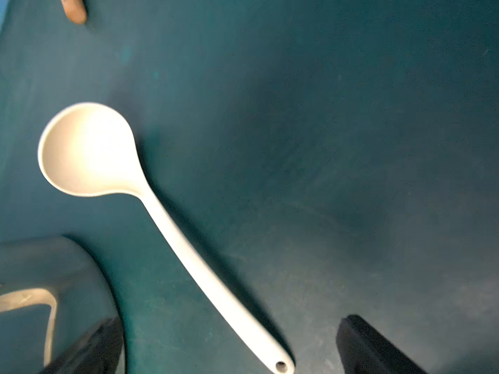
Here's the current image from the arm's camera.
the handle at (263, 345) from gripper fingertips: 9.1 cm.
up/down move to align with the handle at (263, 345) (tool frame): 7.4 cm down.
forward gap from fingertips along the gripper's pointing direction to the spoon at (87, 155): 15.8 cm.
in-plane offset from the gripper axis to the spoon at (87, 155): 13.7 cm left, then 2.4 cm up.
